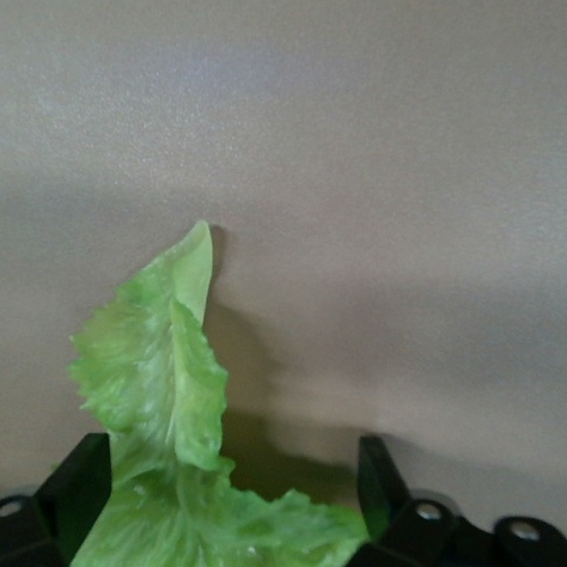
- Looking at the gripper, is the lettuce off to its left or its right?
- Left.
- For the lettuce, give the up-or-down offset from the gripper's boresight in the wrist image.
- 0.034 m up.
